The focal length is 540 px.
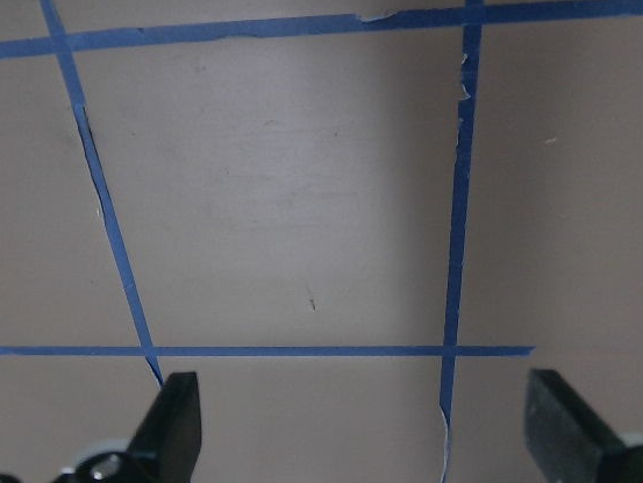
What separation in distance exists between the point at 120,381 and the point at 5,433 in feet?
0.483

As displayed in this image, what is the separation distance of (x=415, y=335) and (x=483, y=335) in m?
0.050

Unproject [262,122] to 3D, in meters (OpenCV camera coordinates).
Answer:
(-0.036, -0.073, 0.334)

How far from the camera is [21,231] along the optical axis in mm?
389

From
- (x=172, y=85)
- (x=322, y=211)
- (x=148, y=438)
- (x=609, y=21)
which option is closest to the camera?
(x=148, y=438)

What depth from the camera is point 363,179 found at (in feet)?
1.140

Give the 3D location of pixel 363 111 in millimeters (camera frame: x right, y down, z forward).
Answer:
(25, -78, 326)

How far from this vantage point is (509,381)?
42.4cm

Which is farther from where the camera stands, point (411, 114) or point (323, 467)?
point (323, 467)

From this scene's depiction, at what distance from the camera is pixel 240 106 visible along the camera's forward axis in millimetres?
331

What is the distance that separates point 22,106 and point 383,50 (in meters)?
0.226

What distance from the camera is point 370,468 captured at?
487 millimetres

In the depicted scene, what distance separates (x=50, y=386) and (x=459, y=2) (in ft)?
1.427

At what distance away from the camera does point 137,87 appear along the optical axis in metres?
0.330

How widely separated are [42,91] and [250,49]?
13.4cm

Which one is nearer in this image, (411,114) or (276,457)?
(411,114)

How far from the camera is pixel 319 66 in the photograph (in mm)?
316

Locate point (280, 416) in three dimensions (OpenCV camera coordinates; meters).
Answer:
(-0.035, 0.149, 0.462)

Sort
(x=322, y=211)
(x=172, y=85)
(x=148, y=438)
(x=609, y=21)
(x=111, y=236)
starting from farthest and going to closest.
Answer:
(x=111, y=236) → (x=322, y=211) → (x=172, y=85) → (x=609, y=21) → (x=148, y=438)

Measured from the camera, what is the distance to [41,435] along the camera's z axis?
1.644 ft

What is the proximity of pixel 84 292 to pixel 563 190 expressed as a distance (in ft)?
1.138

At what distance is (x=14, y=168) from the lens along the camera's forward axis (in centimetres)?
36.4

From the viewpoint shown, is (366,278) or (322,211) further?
(366,278)
